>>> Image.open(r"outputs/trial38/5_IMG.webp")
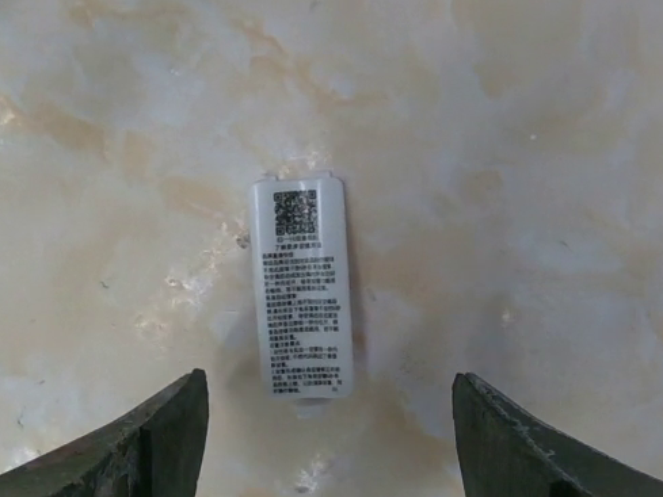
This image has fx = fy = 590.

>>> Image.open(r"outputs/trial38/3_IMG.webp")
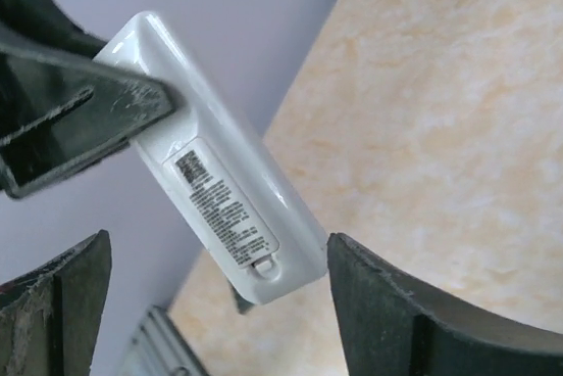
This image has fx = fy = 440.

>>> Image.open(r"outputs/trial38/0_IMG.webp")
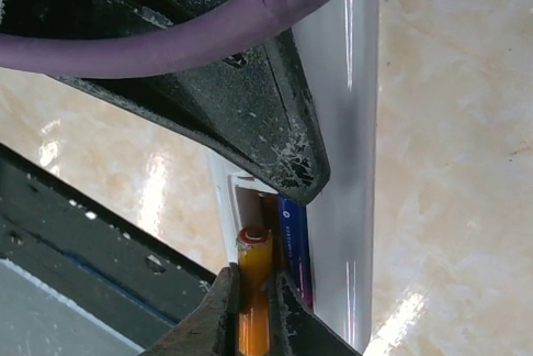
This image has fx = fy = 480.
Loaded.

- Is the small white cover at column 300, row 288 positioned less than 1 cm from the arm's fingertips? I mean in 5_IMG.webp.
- no
